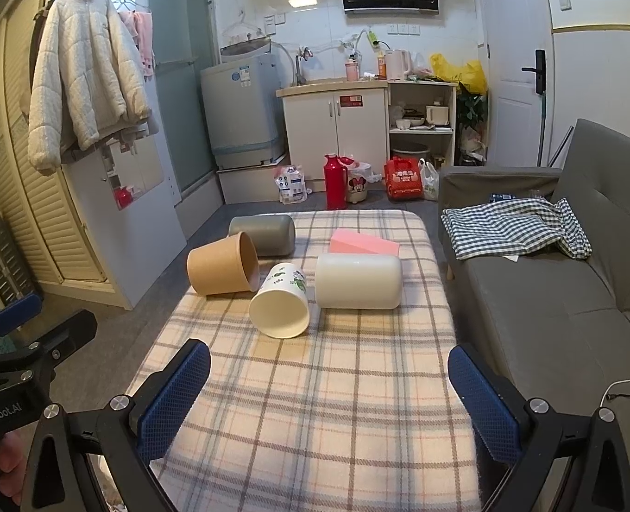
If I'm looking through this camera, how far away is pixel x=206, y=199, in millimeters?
Maybe 1952 millimeters.

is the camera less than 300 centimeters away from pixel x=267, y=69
Yes.

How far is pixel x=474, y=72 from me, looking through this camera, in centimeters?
It's roughly 145.8 centimeters from the lens.

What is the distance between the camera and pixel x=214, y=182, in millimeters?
2047 millimeters from the camera.

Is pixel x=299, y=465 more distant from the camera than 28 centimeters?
No.

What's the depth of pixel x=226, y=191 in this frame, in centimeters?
Estimated at 212.4 centimeters.

